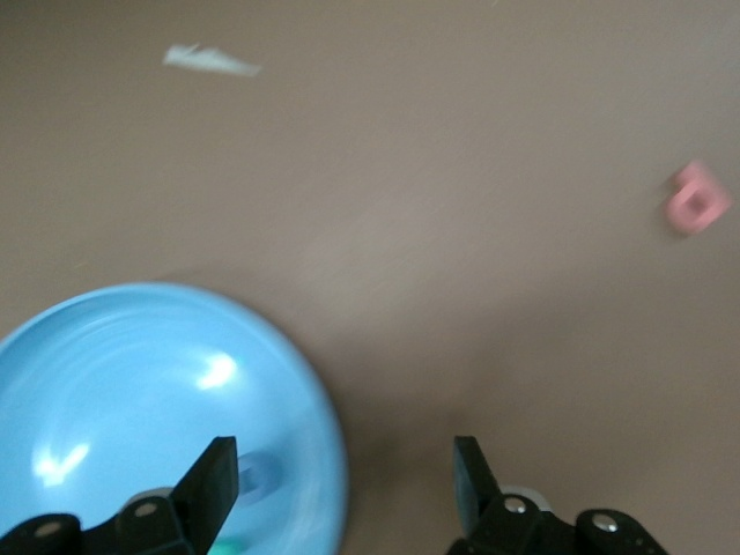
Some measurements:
Looking at the wrist camera feed, what's the up/down separation between the blue plate @ [121, 380] and the gripper's pointing line? (Unit: m) Number only. Positive means down.

-0.003

How far does the hand have to reach forward to get level with the blue plate @ [121, 380]? (Unit: m) Number only.

0.074

Relative to my fingertips, how far to the side is the blue plate @ [121, 380]? (Unit: m) Number only. Positive means left.

0.124

